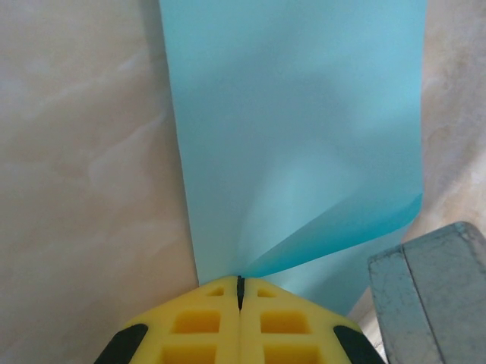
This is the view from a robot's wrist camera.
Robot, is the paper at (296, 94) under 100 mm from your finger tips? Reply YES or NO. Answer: YES
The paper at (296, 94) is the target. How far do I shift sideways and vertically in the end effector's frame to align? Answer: 15 mm to the right and 58 mm up
